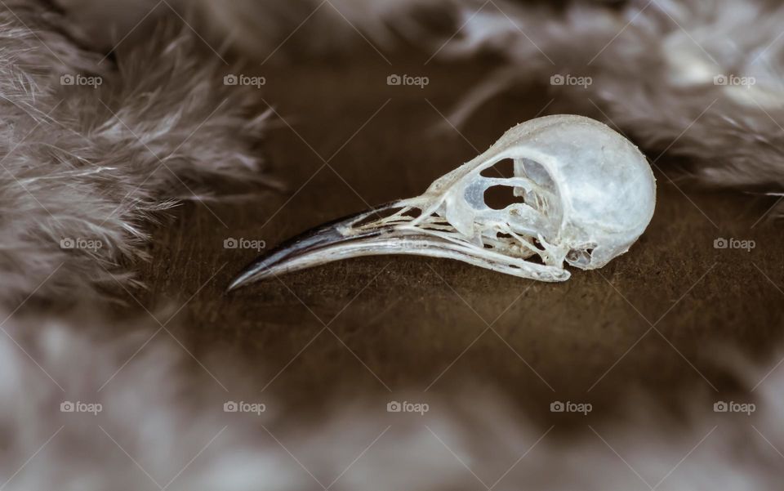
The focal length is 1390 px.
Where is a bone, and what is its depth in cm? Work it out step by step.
Position in the image: (519, 235)
Edges: (229, 287), (653, 180)
Apparent span = √((653 − 229)² + (287 − 180)²) = 437 px
Real span ≈ 4.5 cm
Distance = focal length × real span ÷ apparent span = 1390 × 4.5 ÷ 437 = 14.3 cm
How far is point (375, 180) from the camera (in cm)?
16.8
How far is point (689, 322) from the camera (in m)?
0.14
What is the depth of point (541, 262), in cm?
14.8
